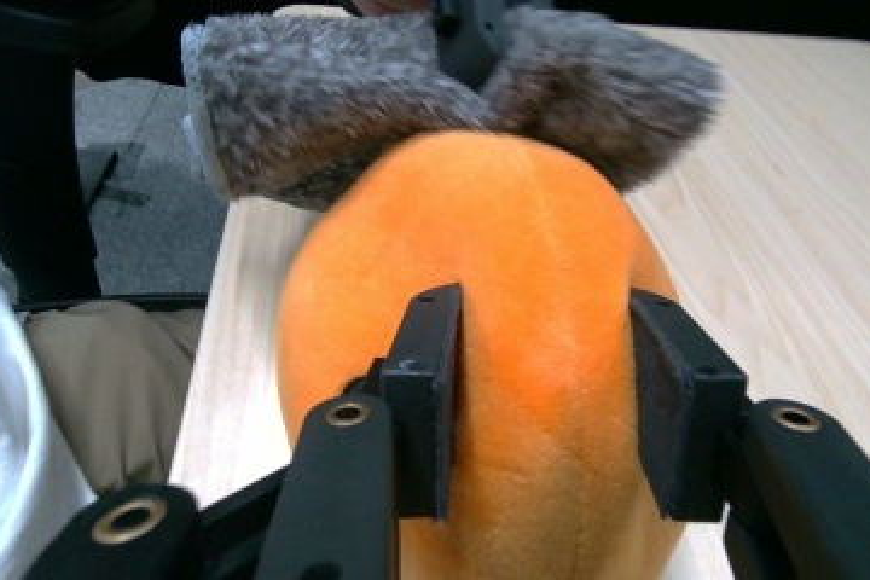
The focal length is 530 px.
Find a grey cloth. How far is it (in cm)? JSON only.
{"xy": [315, 90], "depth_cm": 14.2}
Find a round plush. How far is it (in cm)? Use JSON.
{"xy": [479, 211], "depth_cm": 10.1}
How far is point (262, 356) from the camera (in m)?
0.211
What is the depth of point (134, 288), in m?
1.028
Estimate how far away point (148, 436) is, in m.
0.267
